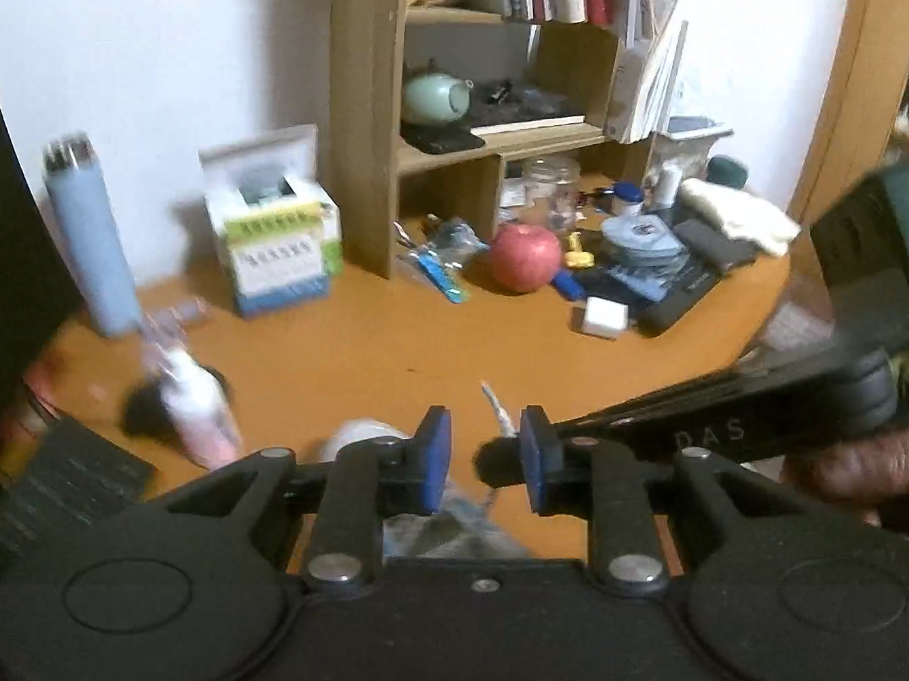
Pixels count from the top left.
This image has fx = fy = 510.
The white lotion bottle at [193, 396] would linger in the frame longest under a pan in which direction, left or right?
left
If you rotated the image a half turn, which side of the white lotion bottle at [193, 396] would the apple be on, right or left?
left
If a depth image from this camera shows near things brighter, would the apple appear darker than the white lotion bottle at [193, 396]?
yes
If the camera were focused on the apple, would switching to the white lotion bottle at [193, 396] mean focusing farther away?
no
